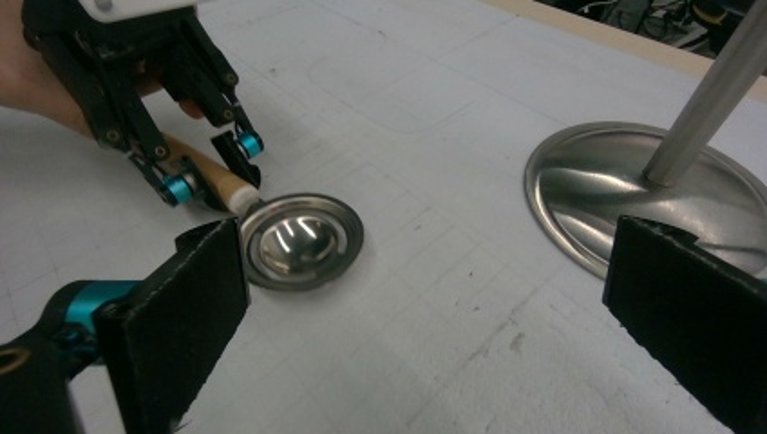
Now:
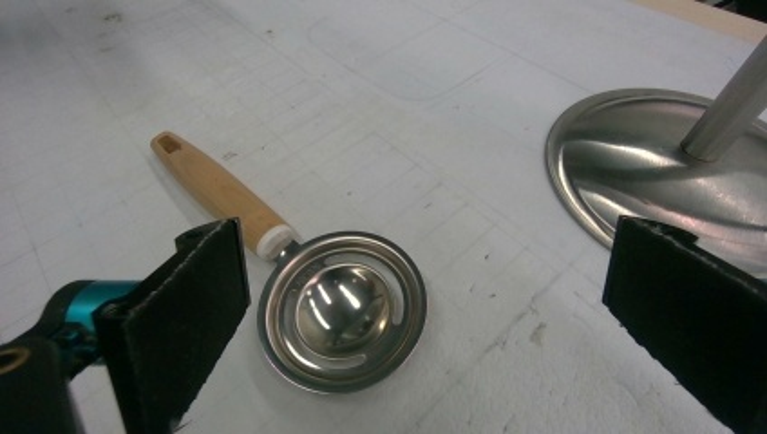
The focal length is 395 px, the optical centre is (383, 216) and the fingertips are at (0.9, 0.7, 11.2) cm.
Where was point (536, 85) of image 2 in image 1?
[516, 119]
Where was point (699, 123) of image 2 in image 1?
[658, 150]
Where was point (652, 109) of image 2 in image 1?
[619, 140]
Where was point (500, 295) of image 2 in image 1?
[482, 308]
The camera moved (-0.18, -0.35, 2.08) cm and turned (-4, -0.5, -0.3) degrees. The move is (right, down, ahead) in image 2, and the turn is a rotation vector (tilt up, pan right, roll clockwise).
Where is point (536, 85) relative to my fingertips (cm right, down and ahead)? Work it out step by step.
Match in image 1: (516, 119)
Lens distortion: small
Without the rotation = (516, 119) rotated by (4, 0.5, 0.3) degrees = (523, 90)
Parallax in x = 523 - 536 = -13 px
Pixels from centre = 523 - 383 = 140 px
Depth = (focal length * move right - pixels from centre * move ahead) / parallax = (395 * (-0.18) - 140 * 2.08) / (-13) = (-71.1 - 291.2) / (-13) = -362.3 / (-13) = 27.9 cm
Right of the camera: about 10.9 cm
Down from the camera: about -9.3 cm
From the fingertips = (right, down, depth) - fingertips = (10.9, -9.3, 27.9) - (0.9, 0.7, 11.2) = (10.0, -10.0, 16.7) cm
Between the fingers? no
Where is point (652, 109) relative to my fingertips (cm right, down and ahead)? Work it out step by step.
Match in image 1: (619, 140)
Lens distortion: small
Without the rotation = (619, 140) rotated by (4, 0.5, 0.3) degrees = (628, 112)
Parallax in x = 628 - 652 = -24 px
Pixels from centre = 628 - 383 = 245 px
Depth = (focal length * move right - pixels from centre * move ahead) / parallax = (395 * (-0.18) - 245 * 2.08) / (-24) = (-71.1 - 509.6) / (-24) = -580.7 / (-24) = 24.2 cm
Right of the camera: about 16.7 cm
Down from the camera: about -6.6 cm
From the fingertips = (right, down, depth) - fingertips = (16.7, -6.6, 24.2) - (0.9, 0.7, 11.2) = (15.8, -7.3, 13.0) cm
Between the fingers? no
